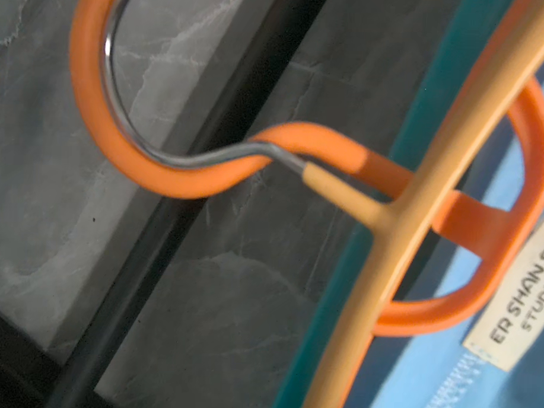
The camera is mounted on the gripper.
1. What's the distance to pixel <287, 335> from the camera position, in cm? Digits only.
20.7
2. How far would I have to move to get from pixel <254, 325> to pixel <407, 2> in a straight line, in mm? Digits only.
166
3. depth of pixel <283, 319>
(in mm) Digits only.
207
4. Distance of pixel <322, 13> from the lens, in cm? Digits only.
19.7
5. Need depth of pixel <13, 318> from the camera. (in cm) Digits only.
23.8
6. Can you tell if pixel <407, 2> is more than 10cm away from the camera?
Yes.
